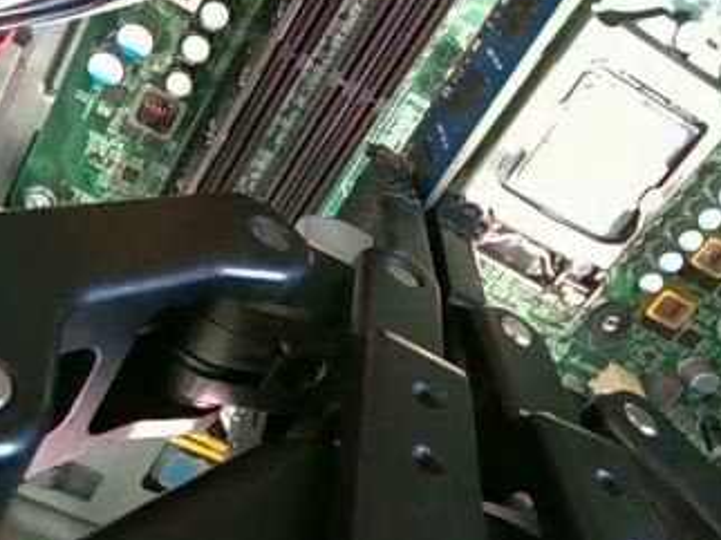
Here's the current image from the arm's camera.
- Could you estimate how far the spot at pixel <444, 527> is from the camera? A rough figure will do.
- The camera is separated from the spot at pixel <444, 527> by 8 cm.
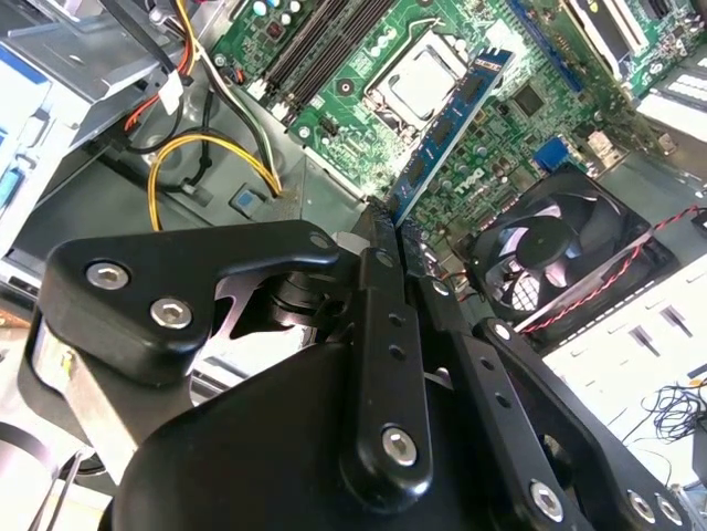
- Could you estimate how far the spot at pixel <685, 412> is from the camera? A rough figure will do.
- The camera is separated from the spot at pixel <685, 412> by 188 cm.
